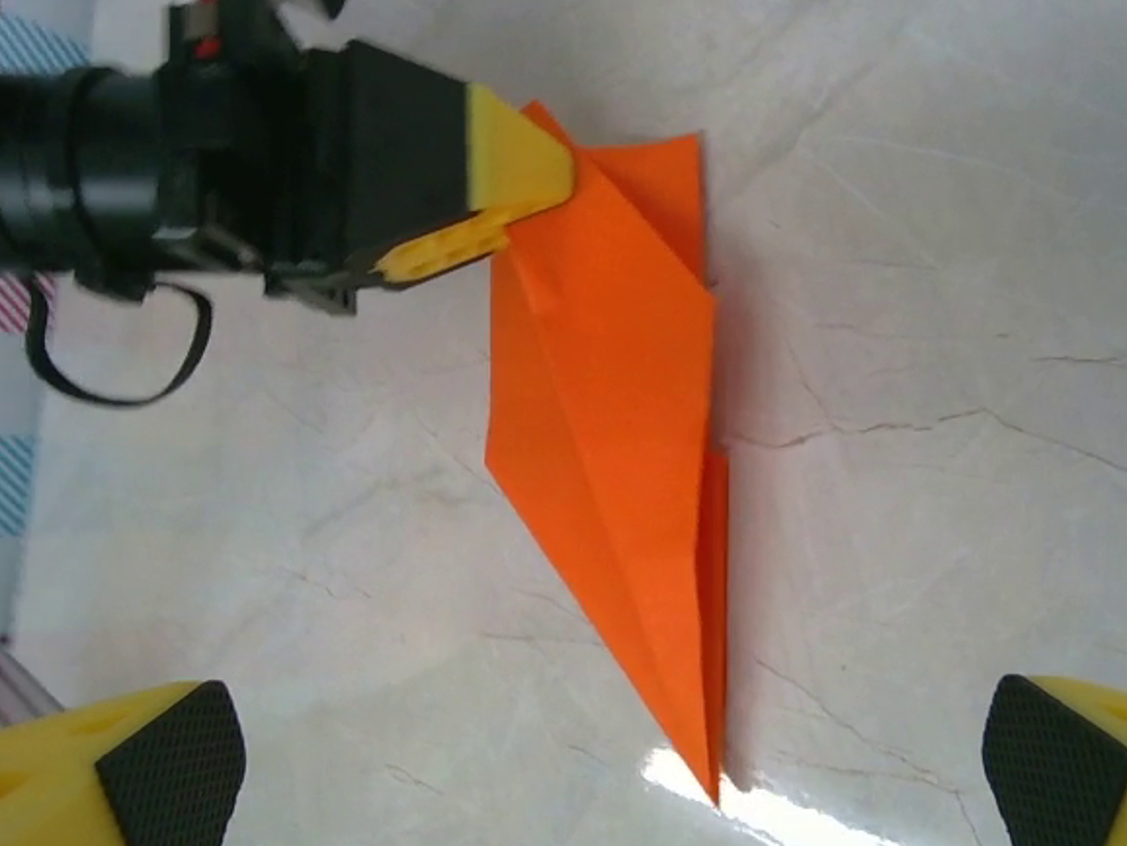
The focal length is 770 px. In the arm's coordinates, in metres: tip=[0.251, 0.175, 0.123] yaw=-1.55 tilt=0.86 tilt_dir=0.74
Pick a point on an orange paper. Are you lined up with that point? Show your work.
Orange paper: at (612, 475)
Where the gripper would land if lowered straight down: (904, 631)
Error right in the image ≈ -0.075 m
Error up in the image ≈ 0.041 m
Image right, in the arm's axes = (cos(yaw), sin(yaw)) = (cos(-1.55), sin(-1.55)) = (0.021, -1.000)
Image up, in the arm's axes = (-sin(yaw), cos(yaw)) = (1.000, 0.021)
Move = error right × image right + error up × image up = -0.075 × (0.021, -1.000) + 0.041 × (1.000, 0.021) = (0.039, 0.076) m
Goal = tip + move = (0.251, 0.175) + (0.039, 0.076) = (0.290, 0.251) m
Distance to move = √(0.039² + 0.076²) = 0.085 m
Lined up (within 0.02 m)? 0.085 ≥ 0.02, so no
